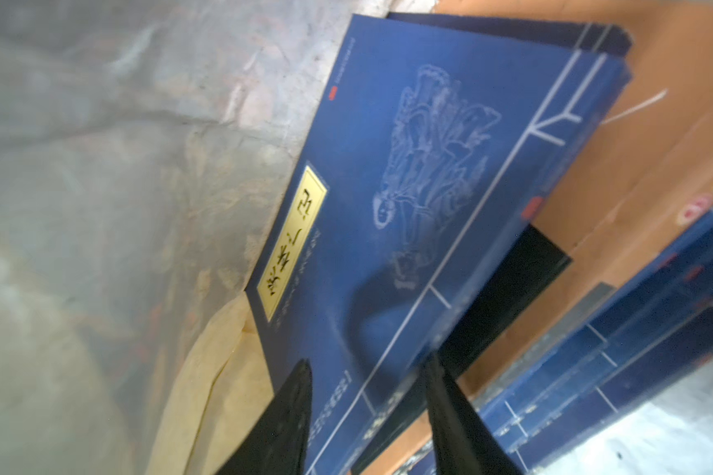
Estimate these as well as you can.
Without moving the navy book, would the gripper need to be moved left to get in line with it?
No.

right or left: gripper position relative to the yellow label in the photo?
Right.

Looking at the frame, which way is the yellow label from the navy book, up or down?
Down.

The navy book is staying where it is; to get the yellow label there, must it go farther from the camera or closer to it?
Closer.

